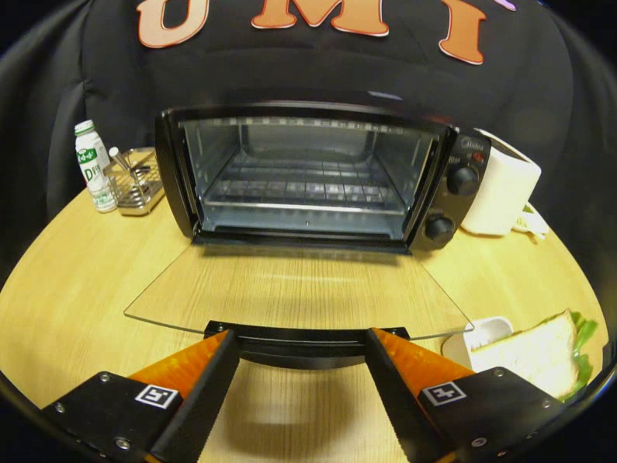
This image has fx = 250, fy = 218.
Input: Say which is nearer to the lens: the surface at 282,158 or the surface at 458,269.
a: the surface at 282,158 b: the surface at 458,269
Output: b
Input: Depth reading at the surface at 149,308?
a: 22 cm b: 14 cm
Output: a
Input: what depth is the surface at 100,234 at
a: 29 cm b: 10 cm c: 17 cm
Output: a
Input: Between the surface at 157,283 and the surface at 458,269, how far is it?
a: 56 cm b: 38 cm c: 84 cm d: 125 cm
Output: b
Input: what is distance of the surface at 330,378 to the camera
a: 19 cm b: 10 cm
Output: a
